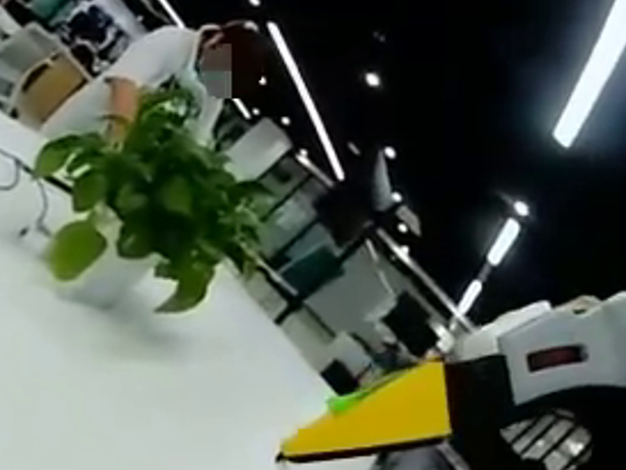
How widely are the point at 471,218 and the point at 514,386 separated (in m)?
5.327

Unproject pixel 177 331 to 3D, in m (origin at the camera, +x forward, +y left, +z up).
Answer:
(0.875, 0.257, -0.176)

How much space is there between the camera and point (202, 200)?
0.630 m

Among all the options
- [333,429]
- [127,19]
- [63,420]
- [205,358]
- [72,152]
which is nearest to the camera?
[333,429]

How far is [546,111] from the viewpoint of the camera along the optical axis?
10.659ft

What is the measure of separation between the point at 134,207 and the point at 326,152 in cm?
535.0

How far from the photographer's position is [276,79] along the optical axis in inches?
221.45

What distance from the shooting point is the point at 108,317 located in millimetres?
670

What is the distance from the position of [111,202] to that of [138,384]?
24.2 cm

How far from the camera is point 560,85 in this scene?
295.0 centimetres

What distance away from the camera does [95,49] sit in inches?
183.47

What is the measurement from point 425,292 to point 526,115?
9.260 feet

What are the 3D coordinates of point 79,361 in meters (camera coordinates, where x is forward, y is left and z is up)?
(0.501, 0.274, -0.135)

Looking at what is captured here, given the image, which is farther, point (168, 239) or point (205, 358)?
point (205, 358)

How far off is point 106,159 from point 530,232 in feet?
14.788

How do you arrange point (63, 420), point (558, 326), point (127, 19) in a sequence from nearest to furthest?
point (558, 326), point (63, 420), point (127, 19)

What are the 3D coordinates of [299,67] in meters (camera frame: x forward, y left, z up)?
(5.365, 0.150, 1.956)

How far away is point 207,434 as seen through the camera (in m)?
0.626

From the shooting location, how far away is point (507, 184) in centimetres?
426.5

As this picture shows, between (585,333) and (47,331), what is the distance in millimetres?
536

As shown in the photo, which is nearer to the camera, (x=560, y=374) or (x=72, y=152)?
(x=560, y=374)

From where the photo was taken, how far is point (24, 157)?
2.939 ft
